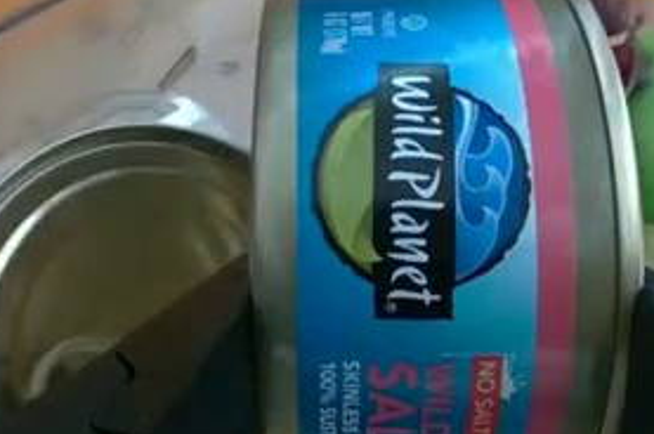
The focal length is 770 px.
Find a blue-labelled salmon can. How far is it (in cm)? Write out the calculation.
Pixel: (437, 229)
Edge pixels: (256, 240), (638, 240)
Apparent span = 638 - 256 = 382 px
True span ~ 4.2 cm
Depth = focal length * true span / apparent span = 770 * 4.2 / 382 = 8.5 cm
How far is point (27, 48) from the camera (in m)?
0.179
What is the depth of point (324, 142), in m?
0.085
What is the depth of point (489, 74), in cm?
8.8
